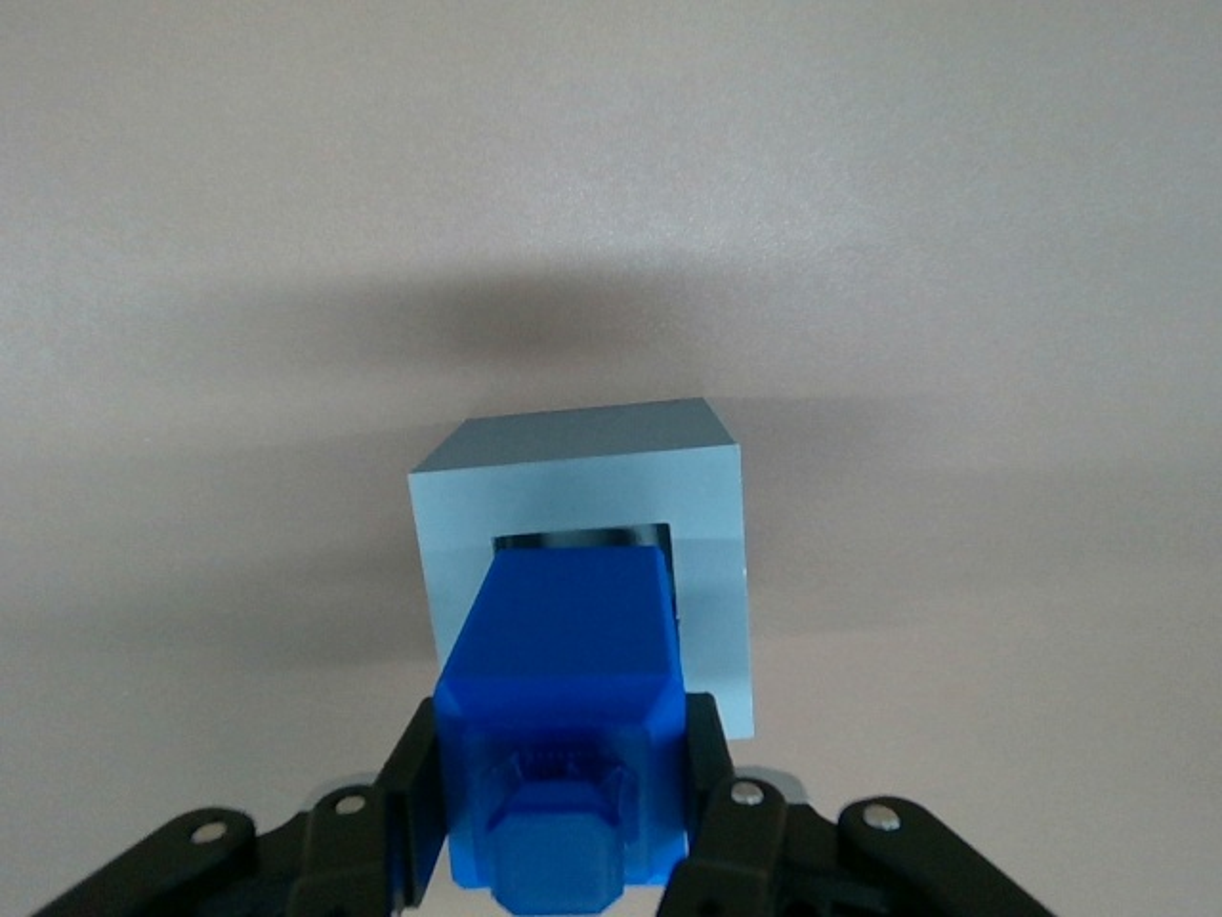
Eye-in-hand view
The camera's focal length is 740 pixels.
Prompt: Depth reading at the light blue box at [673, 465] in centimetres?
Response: The light blue box at [673, 465] is at a depth of 19.8 cm.

